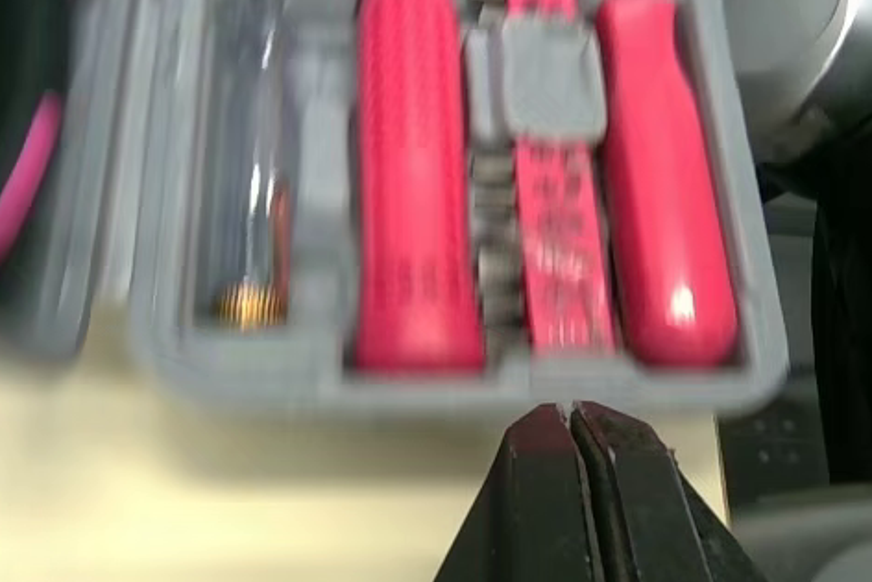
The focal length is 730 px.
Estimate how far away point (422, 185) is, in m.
0.136
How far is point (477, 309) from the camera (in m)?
0.134
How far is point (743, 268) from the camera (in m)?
0.144
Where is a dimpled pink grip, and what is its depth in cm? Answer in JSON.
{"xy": [420, 326], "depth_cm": 12.6}
